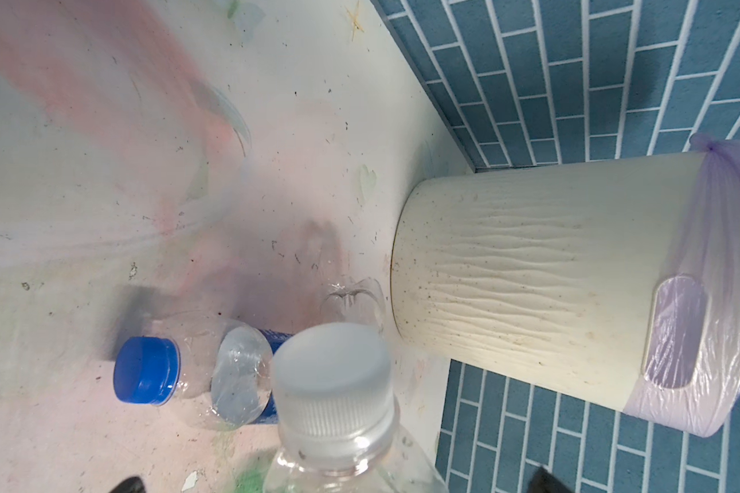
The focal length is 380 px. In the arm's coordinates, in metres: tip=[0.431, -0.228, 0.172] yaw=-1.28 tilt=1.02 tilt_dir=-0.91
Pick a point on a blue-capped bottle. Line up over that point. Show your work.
Blue-capped bottle: at (216, 374)
Where the gripper would land: (46, 357)
Error right in the image ~ 0.065 m
Error up in the image ~ -0.023 m
Image right, in the arm's axes = (cos(yaw), sin(yaw)) = (cos(-1.28), sin(-1.28)) = (0.287, -0.958)
Image up, in the arm's axes = (-sin(yaw), cos(yaw)) = (0.958, 0.287)
Move = error right * image right + error up * image up = 0.065 * (0.287, -0.958) + (-0.023) * (0.958, 0.287) = (-0.003, -0.069) m
Target = tip + move = (0.431, -0.228) + (-0.003, -0.069) = (0.428, -0.297) m
Distance to move = sqrt((-0.003)**2 + (-0.069)**2) = 0.069 m
Lined up already (within 0.02 m)? 0.069 >= 0.02, so no
